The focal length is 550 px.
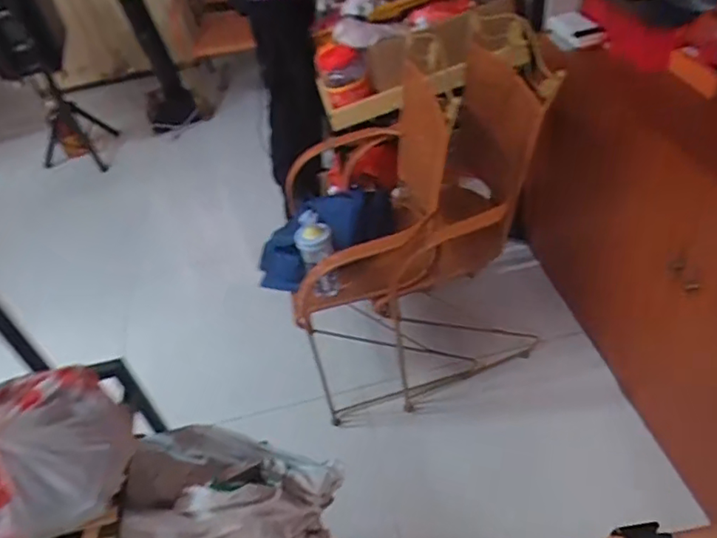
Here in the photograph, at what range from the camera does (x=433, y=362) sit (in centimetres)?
157.5

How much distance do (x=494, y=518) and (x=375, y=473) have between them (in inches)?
13.88

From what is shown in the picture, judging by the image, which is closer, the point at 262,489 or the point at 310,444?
the point at 262,489

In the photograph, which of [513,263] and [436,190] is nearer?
[436,190]

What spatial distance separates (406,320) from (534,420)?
48.5 cm

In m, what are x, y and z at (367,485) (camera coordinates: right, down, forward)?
(0.026, 0.602, 1.536)

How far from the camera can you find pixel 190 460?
2.979 ft

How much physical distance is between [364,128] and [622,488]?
120.8 centimetres

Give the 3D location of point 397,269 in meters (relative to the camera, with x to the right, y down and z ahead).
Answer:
(0.092, 0.001, 1.319)

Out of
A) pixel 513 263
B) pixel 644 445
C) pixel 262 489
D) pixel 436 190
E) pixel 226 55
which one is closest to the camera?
pixel 262 489

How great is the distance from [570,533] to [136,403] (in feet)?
4.044

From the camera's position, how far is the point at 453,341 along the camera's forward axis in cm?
152.1

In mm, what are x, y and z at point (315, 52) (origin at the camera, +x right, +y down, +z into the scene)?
(-126, -631, 1611)

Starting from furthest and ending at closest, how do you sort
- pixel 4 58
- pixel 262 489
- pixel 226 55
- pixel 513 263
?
pixel 226 55 > pixel 4 58 > pixel 513 263 > pixel 262 489

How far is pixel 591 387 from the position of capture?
1572 mm

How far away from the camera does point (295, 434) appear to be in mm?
1544

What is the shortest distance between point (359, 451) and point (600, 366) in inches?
29.19

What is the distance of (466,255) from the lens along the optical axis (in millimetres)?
1338

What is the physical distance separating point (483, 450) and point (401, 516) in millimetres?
294

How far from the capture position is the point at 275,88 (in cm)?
169.7

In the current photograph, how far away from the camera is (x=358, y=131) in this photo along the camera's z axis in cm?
153.7

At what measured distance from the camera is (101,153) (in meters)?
2.515

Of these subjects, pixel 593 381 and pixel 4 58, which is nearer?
pixel 593 381
